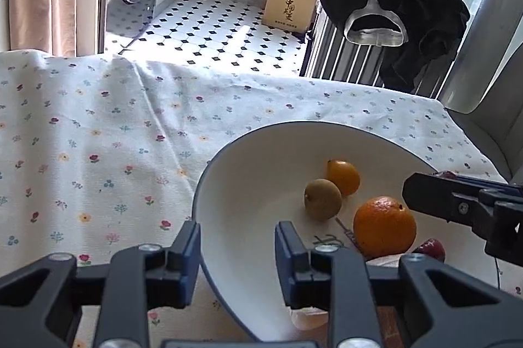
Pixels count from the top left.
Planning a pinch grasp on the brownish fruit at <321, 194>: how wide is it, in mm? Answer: about 26 mm
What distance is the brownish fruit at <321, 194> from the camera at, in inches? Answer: about 10.5 in
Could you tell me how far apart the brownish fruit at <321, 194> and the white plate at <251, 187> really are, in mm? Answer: about 47 mm
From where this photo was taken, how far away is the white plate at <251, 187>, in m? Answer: about 0.268 m
